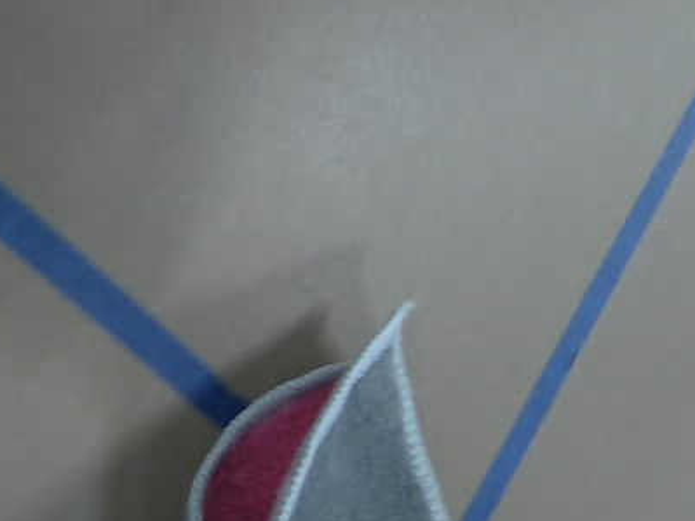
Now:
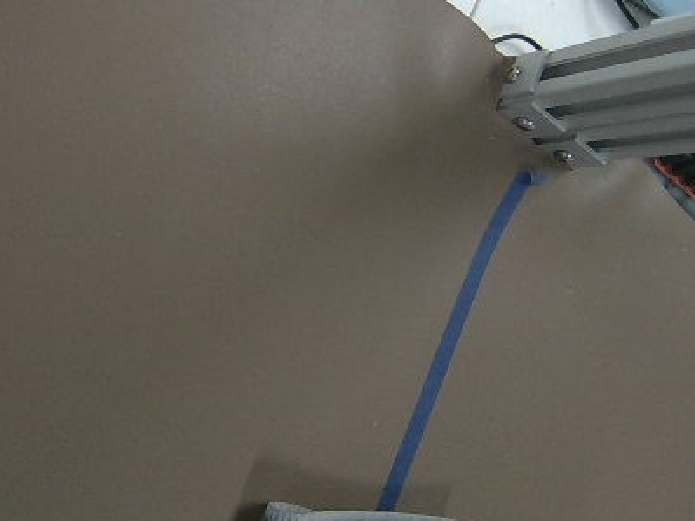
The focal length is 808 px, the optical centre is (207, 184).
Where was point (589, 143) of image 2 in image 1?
out of view
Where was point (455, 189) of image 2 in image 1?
out of view
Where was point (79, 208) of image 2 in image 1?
out of view
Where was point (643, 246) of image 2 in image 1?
out of view
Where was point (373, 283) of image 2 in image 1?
out of view
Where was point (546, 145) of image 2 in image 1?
out of view
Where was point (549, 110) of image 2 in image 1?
out of view
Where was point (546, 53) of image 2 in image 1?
out of view
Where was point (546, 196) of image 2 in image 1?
out of view
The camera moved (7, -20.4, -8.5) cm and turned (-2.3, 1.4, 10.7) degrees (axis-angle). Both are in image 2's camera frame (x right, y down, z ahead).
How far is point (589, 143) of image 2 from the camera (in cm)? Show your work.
Match in image 1: out of view, so can't triangulate
Depth by eye ≈ 41.5 cm
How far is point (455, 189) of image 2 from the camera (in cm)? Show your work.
Match in image 1: out of view, so can't triangulate
Depth by eye ≈ 40.4 cm
